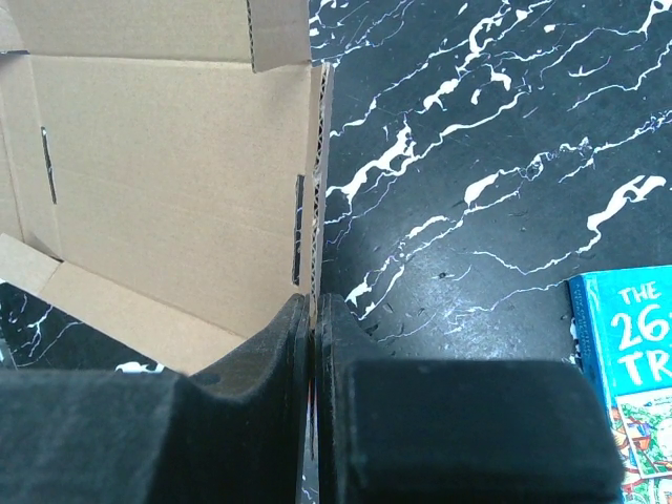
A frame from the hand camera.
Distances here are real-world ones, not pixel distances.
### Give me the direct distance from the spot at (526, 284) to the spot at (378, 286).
88 millimeters

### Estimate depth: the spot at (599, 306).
216 millimeters

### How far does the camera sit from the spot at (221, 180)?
187 millimeters

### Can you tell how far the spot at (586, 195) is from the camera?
249 millimeters

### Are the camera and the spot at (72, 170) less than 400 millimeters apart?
yes

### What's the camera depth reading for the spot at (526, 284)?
246 millimeters

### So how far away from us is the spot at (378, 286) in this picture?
261 millimeters

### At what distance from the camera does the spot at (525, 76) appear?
270 millimeters

